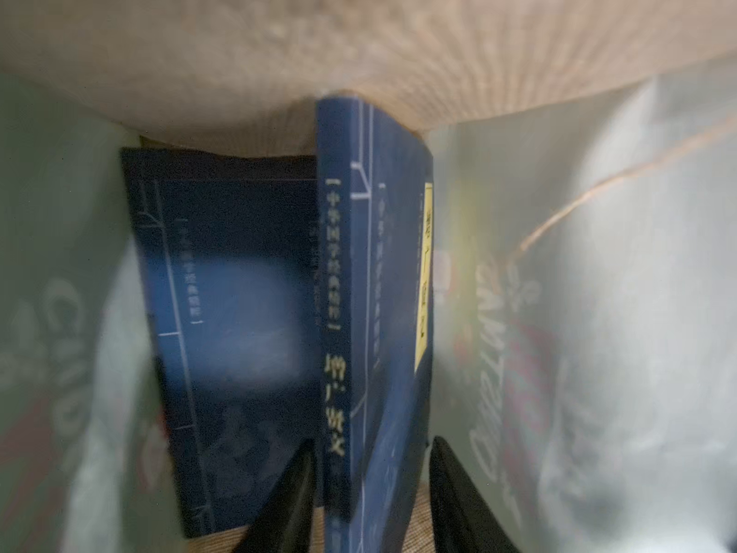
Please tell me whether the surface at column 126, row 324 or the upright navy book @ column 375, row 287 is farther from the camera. surface at column 126, row 324
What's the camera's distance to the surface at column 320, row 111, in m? 0.062
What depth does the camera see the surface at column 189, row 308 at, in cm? 15.5
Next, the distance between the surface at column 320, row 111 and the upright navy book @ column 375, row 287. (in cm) 3.9
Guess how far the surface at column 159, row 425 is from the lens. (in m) 0.159
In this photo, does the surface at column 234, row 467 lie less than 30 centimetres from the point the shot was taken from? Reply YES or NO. YES
